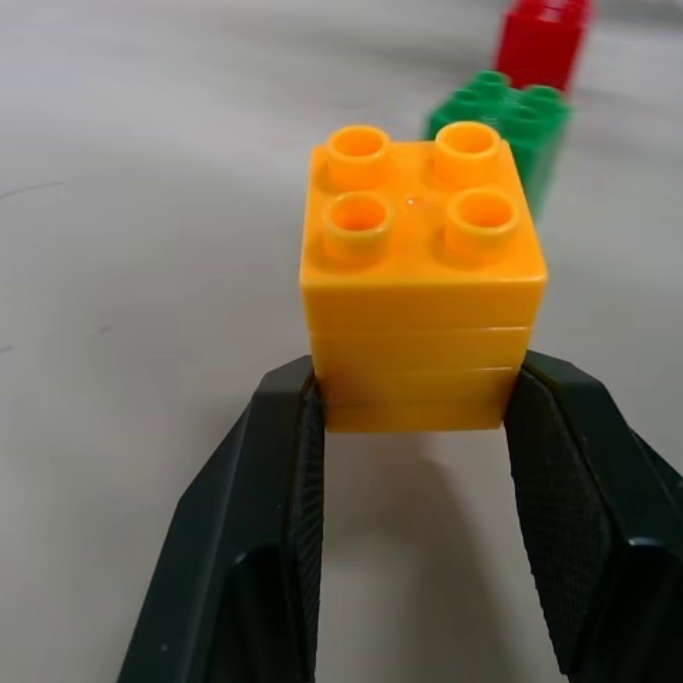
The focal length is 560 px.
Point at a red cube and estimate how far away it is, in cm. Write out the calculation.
Pixel: (542, 29)
Edge pixels: (503, 32), (578, 50)
Size in pixels = √((578 − 503)² + (50 − 32)²) = 77 px
Real size ≈ 2.8 cm
Distance = focal length × real size / size in pixels = 560 × 2.8 / 77 = 20.4 cm
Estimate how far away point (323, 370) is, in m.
0.09
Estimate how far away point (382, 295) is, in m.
0.08
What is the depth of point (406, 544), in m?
0.09
